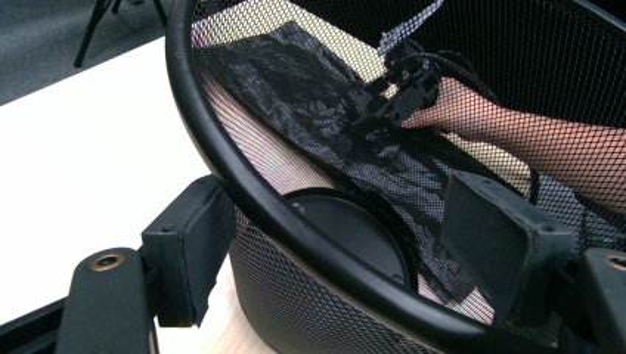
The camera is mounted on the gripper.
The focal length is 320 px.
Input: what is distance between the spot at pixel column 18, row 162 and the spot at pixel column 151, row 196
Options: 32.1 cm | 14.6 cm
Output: 14.6 cm
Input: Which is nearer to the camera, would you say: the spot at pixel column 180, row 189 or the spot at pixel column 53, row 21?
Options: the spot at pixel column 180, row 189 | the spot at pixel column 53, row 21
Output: the spot at pixel column 180, row 189
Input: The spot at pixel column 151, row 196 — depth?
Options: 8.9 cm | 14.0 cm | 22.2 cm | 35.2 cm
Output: 35.2 cm
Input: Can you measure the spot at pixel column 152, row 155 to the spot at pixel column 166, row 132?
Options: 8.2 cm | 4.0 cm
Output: 4.0 cm
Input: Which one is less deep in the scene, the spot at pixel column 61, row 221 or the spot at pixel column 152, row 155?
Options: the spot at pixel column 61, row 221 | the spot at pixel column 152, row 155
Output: the spot at pixel column 61, row 221
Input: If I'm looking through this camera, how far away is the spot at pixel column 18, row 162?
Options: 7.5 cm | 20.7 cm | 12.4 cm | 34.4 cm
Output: 34.4 cm
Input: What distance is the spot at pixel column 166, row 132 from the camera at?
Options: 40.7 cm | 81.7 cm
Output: 40.7 cm
